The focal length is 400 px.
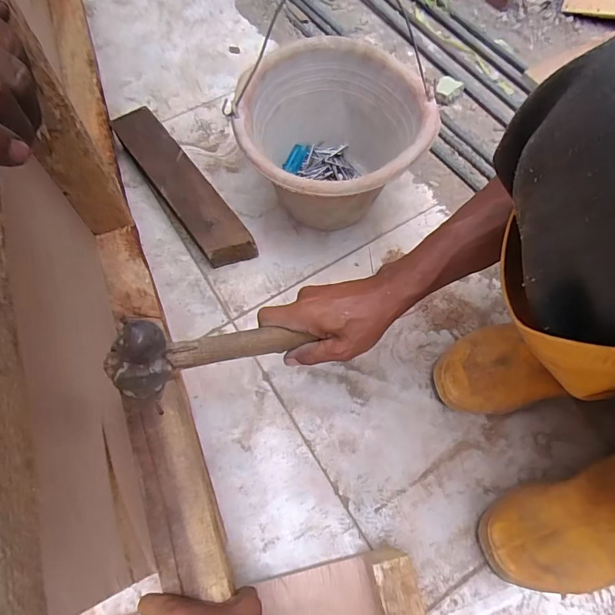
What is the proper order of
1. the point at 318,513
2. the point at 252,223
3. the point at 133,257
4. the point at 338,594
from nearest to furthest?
the point at 338,594, the point at 318,513, the point at 133,257, the point at 252,223

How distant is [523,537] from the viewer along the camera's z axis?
1.337 ft

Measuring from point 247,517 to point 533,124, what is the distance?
1.493 ft

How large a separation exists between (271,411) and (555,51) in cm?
86.2

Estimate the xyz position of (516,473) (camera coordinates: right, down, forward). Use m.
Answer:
(0.249, 0.197, 0.480)

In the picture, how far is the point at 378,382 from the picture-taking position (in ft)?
1.708

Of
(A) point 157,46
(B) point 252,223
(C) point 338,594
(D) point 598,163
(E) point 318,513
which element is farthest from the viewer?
(A) point 157,46

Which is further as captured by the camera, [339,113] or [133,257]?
[339,113]

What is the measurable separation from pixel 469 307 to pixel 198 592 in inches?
18.00

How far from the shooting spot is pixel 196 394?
515 millimetres

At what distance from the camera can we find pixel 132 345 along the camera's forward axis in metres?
0.286

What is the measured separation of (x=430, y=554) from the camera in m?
0.444

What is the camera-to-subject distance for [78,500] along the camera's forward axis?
0.978 feet

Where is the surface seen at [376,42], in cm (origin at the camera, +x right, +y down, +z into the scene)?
(13.8, -53.2, 81.2)

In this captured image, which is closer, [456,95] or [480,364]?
[480,364]

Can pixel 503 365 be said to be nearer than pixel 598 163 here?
No

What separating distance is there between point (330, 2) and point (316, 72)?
420mm

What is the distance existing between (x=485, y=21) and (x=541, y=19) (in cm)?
11.4

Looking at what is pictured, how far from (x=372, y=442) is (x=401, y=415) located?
0.050m

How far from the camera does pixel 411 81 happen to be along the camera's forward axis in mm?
521

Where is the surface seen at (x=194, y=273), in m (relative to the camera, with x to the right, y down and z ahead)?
(-0.166, -0.050, 0.590)

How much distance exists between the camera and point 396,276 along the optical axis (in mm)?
361

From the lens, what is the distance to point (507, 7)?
2.661 ft
